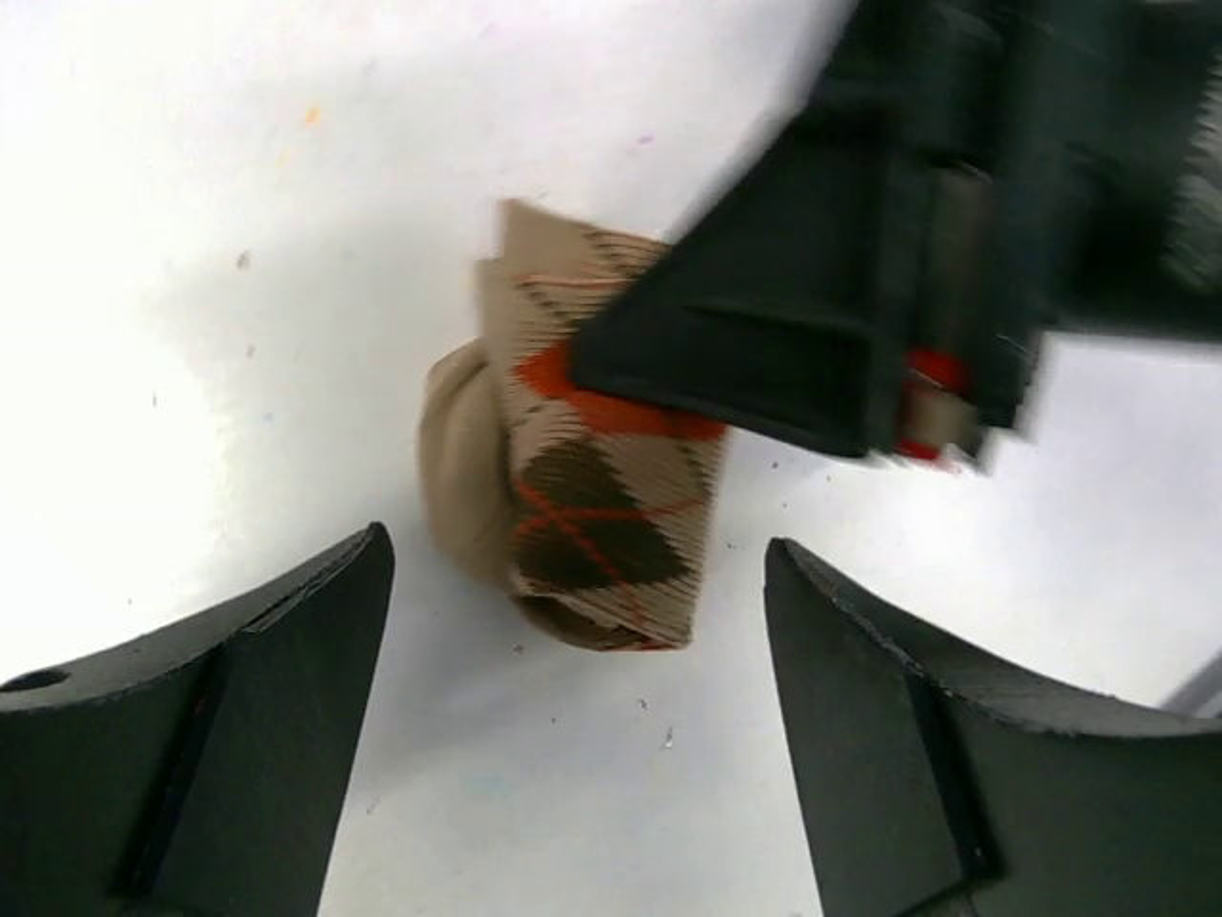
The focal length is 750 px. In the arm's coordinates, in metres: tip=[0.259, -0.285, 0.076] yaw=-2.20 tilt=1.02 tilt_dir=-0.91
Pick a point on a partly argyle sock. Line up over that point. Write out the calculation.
Partly argyle sock: pixel (600, 482)
Where the gripper would land: (539, 547)
Gap right in the picture ~ 0.012 m
Gap up in the picture ~ 0.015 m
Picture right, in the arm's axes = (cos(yaw), sin(yaw)) = (cos(-2.20), sin(-2.20)) = (-0.589, -0.808)
Picture up, in the arm's axes = (-sin(yaw), cos(yaw)) = (0.808, -0.589)
Move = gap right * picture right + gap up * picture up = 0.012 * (-0.589, -0.808) + 0.015 * (0.808, -0.589) = (0.005, -0.019) m
New position = tip + move = (0.259, -0.285) + (0.005, -0.019) = (0.264, -0.304) m
Length of the move = sqrt(0.005**2 + (-0.019)**2) = 0.01965 m
Lined up before moving (within 0.02 m)? 0.01965 < 0.02, so yes
